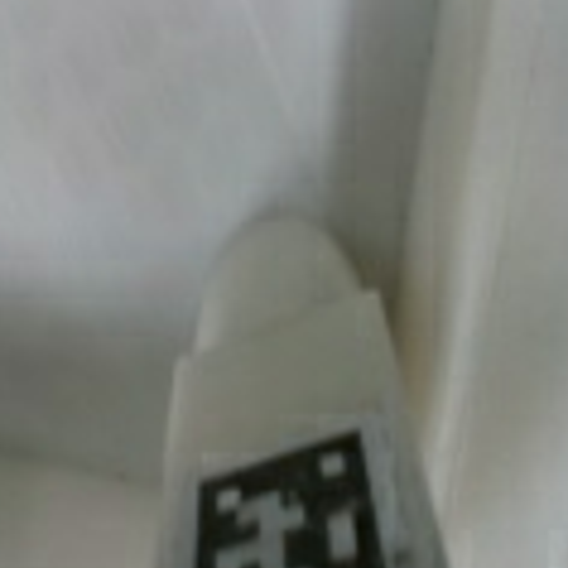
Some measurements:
| point (324, 411) range from camera (centimeters) | 10.0 |
| point (137, 204) or point (517, 50) farther away | point (137, 204) |
| distance from camera to point (161, 219) (centimeters) | 13.9 |
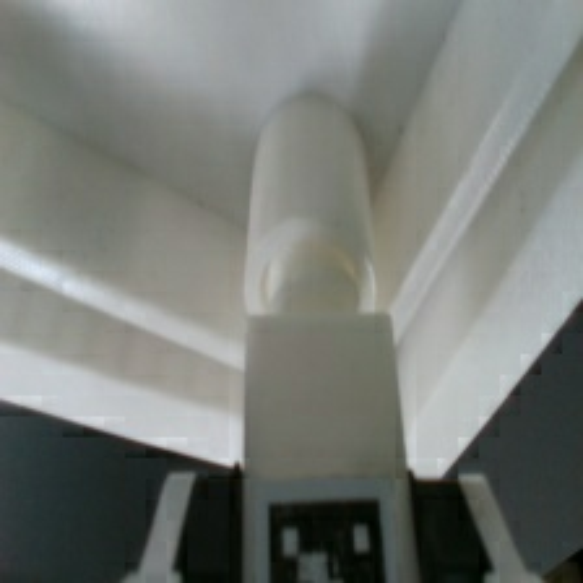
| point (81, 378) range from camera (centimeters) | 12.5 |
| distance from camera to point (441, 105) (centimeters) | 10.1 |
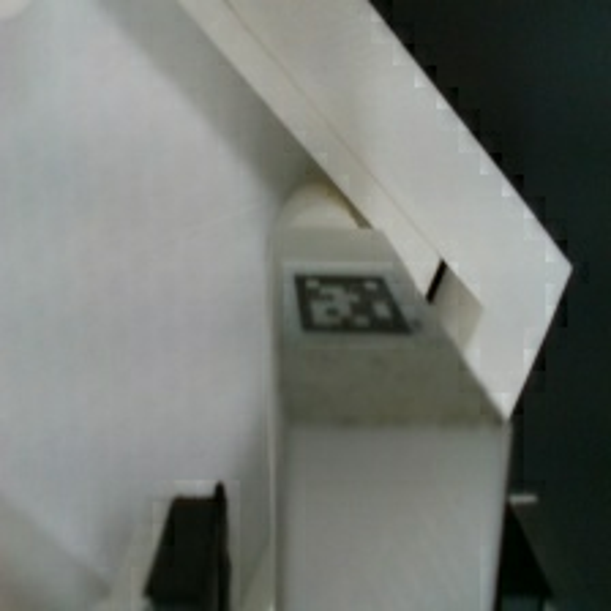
| point (582, 549) range from camera (centimeters) | 18.1 |
| distance from camera to point (451, 69) (centimeters) | 14.6 |
